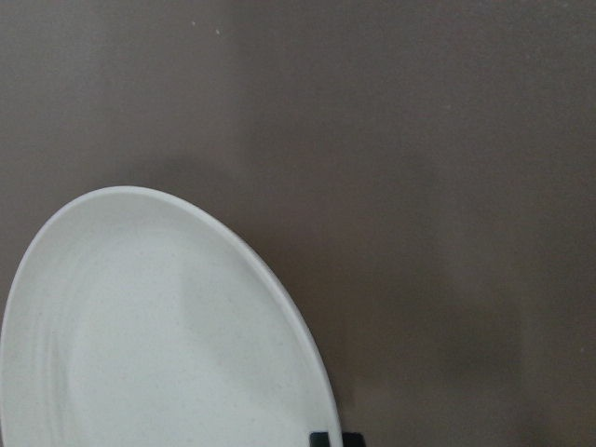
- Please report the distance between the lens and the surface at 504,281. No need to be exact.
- 6 in
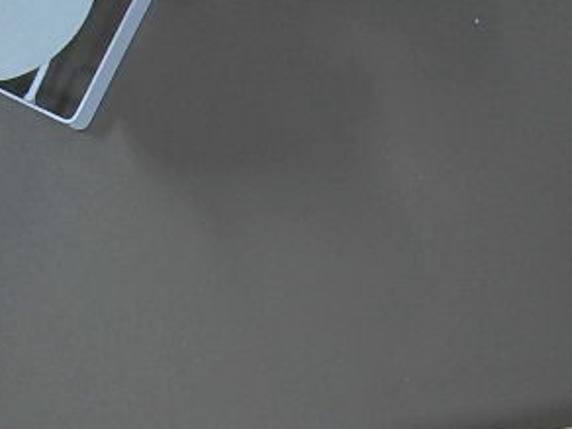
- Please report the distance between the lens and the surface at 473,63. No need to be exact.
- 16 in
